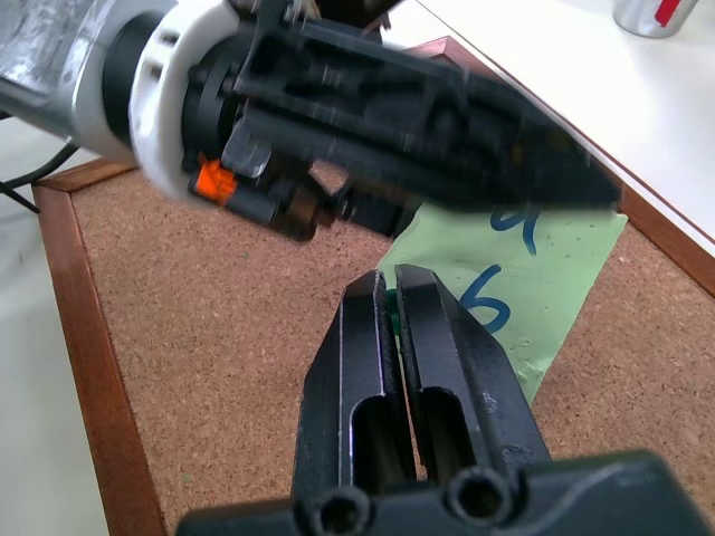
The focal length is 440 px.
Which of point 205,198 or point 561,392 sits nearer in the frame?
point 205,198

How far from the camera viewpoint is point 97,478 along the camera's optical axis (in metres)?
0.172

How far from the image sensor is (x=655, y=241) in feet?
0.768

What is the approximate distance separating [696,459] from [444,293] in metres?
0.174

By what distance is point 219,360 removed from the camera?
195 millimetres

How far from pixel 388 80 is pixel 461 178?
0.027m

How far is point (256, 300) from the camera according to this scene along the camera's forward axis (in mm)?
210

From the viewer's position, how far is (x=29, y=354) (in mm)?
202

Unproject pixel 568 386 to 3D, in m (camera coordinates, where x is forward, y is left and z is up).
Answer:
(0.190, -0.094, -0.052)

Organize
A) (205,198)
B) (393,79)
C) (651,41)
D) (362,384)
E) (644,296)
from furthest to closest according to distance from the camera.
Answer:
(651,41), (644,296), (205,198), (393,79), (362,384)

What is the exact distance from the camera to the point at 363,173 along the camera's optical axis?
0.095 metres

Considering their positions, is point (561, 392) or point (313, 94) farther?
point (561, 392)

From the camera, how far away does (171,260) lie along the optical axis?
0.737ft

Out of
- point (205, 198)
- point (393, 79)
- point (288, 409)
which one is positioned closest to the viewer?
point (393, 79)

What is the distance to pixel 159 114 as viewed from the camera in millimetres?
105

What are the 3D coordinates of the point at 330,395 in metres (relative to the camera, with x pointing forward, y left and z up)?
(0.067, 0.003, -0.019)

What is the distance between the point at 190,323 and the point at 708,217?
30.0 centimetres

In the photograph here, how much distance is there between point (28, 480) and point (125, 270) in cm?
9.8

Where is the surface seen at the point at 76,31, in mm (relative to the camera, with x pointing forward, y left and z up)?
(110, 70, 60)

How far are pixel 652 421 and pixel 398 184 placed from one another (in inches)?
6.73

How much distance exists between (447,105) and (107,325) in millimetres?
188

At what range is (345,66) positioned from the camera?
0.097 m
